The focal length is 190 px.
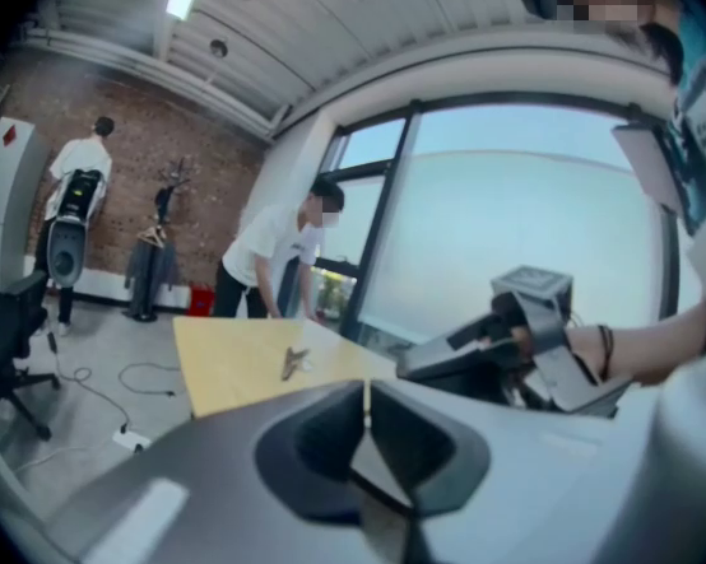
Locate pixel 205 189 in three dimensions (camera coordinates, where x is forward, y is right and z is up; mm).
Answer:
(1975, -1853, 1164)

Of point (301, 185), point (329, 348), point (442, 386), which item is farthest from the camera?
point (301, 185)

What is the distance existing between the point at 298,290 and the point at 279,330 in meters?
1.287

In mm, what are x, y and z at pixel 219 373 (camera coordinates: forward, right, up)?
(369, -307, -207)

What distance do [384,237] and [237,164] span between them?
2365 mm

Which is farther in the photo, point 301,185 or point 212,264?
point 212,264

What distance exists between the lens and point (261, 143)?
7.654 feet

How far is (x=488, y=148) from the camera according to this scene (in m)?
0.957

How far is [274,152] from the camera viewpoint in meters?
2.270

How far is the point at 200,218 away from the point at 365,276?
227.1cm

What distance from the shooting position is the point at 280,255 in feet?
3.790

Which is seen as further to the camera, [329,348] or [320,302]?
[320,302]

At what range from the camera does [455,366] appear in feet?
0.427

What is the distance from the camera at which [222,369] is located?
388mm

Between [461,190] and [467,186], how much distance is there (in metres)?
0.042

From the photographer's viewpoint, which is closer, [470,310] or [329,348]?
[329,348]

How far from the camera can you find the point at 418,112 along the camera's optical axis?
1270mm

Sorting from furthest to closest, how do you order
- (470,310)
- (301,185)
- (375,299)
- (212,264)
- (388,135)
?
(212,264) → (301,185) → (388,135) → (375,299) → (470,310)

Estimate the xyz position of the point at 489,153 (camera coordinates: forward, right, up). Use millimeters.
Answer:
(950, 884, 859)

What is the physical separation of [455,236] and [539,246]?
474 millimetres

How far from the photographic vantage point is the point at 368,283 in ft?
4.236

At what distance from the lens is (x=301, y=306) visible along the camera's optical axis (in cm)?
206.0

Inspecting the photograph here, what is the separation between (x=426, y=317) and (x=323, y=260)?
3.212 feet
